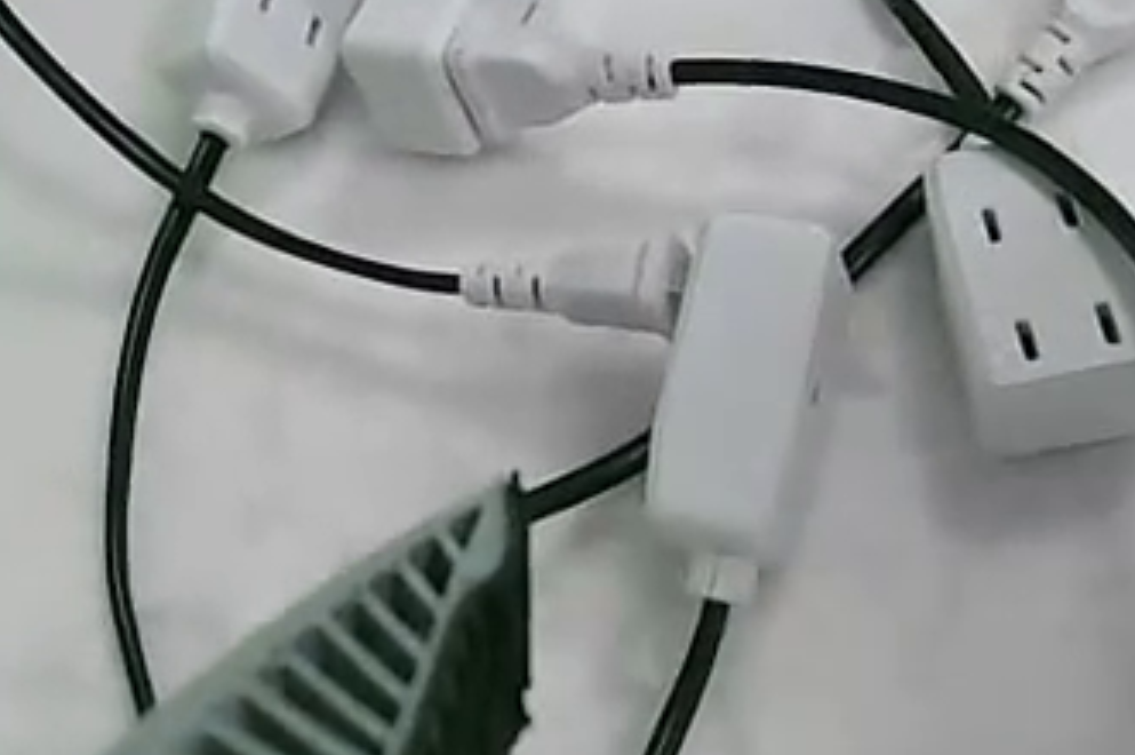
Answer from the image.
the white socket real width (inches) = 1.1
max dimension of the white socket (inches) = 1.7
